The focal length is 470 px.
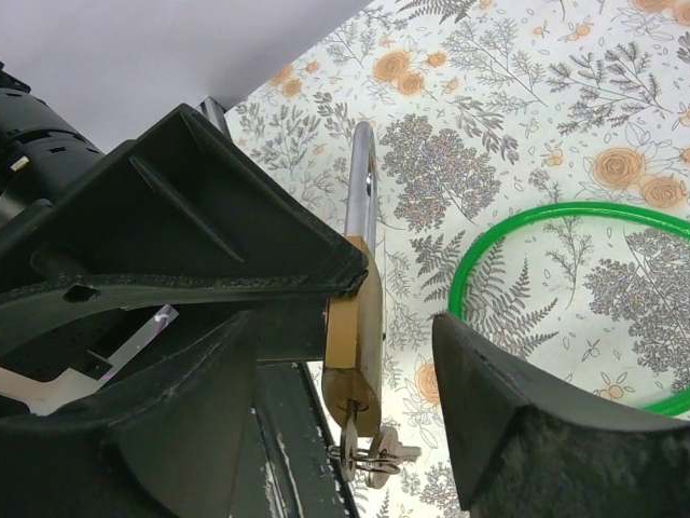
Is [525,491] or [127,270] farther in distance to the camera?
[127,270]

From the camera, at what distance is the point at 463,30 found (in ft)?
1.72

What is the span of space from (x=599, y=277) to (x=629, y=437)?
0.37m

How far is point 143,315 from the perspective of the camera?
0.20 m

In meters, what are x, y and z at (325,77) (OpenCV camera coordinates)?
(-0.026, -0.232, 0.598)

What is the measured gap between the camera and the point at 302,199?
54.5 cm

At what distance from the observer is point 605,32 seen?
0.44 m

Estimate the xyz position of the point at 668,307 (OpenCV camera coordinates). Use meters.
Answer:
(0.243, 0.036, 0.345)

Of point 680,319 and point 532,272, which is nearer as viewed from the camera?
point 680,319

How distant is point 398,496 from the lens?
0.39m

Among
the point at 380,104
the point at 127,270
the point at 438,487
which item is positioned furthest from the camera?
the point at 380,104

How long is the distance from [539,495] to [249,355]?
90 millimetres

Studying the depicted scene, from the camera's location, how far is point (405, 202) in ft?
1.57

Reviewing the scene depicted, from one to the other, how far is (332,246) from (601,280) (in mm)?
316

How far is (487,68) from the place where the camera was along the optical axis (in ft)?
1.61

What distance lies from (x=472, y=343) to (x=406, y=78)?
1.588ft

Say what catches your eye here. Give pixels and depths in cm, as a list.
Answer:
- padlock (355, 324): 12.8 cm
- key (349, 448): 14.2 cm

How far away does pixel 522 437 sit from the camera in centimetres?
7.3
